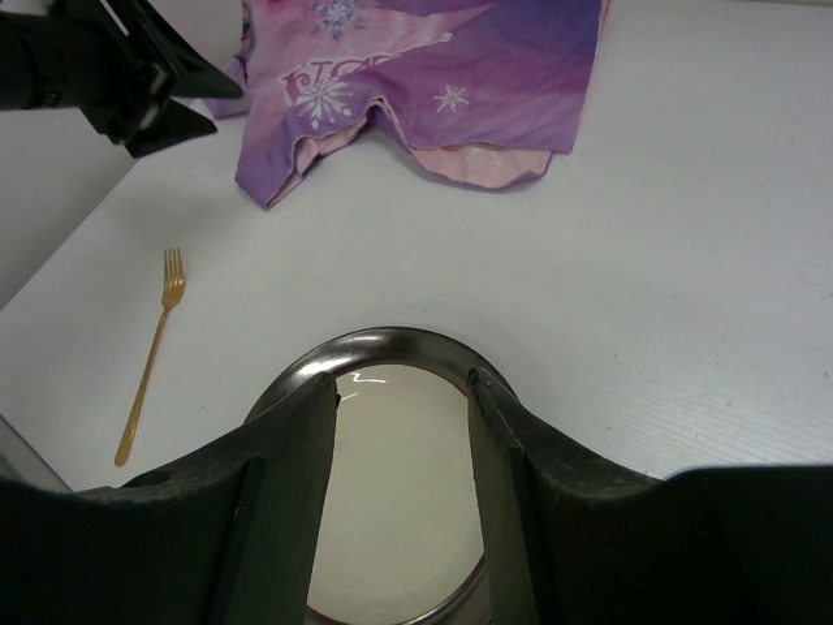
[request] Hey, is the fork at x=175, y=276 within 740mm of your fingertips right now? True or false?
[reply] True.
